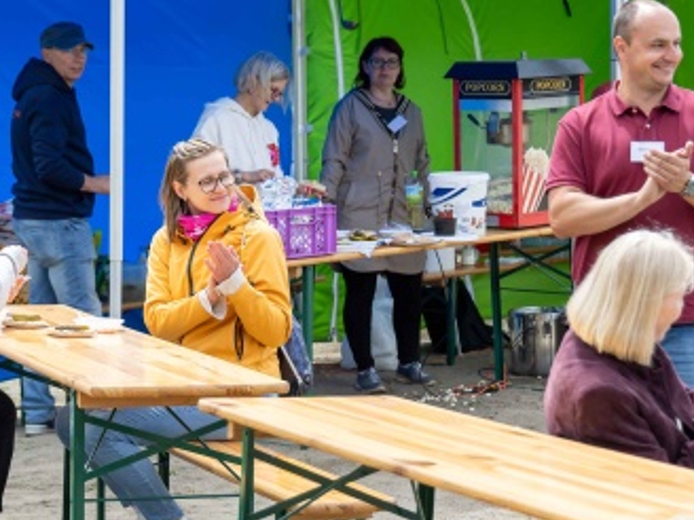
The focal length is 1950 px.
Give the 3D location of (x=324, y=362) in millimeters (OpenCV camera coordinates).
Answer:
(-120, 552, 10488)

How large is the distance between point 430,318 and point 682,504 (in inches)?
280

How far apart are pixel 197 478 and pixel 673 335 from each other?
2.65 m

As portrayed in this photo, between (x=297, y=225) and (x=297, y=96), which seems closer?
(x=297, y=225)

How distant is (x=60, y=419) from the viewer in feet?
21.1

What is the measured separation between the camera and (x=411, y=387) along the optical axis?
9.74 m

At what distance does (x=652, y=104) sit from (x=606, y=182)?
0.26 meters

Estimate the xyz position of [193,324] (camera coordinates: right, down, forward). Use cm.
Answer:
(-49, 21, 617)

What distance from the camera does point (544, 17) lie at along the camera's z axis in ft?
39.0

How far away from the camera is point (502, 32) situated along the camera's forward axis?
464 inches

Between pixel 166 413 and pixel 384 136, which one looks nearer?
pixel 166 413

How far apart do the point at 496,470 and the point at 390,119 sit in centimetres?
577

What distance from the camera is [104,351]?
597cm

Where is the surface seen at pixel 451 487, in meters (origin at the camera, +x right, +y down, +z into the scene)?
(0.20, 0.44, 3.81)

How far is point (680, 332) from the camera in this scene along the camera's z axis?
18.2 feet

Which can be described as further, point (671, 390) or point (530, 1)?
point (530, 1)

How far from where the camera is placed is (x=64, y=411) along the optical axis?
6343 mm

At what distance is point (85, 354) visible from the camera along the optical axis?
592cm

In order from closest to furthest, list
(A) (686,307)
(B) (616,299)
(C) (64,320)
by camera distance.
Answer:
1. (B) (616,299)
2. (A) (686,307)
3. (C) (64,320)

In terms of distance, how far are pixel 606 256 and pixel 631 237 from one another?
7cm

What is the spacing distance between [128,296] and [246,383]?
11.7ft

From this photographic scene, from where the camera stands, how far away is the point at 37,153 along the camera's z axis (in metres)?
8.29

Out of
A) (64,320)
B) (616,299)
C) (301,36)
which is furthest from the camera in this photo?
(301,36)
